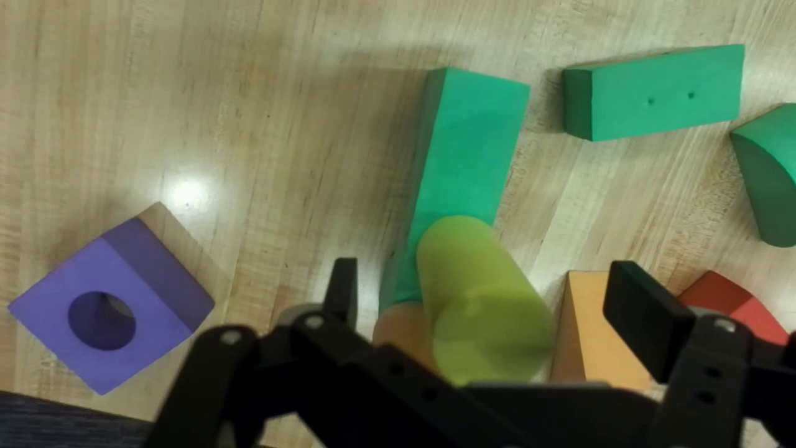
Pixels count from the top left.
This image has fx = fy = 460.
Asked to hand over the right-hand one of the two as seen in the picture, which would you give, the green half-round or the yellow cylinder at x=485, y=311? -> the green half-round
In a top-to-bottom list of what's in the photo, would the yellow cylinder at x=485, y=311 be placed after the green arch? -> yes
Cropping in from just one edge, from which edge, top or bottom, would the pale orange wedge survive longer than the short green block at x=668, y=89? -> top
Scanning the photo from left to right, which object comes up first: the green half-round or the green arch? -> the green arch
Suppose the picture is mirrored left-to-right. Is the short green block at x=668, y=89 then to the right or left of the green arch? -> left
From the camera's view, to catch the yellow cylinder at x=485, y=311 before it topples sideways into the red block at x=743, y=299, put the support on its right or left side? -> right
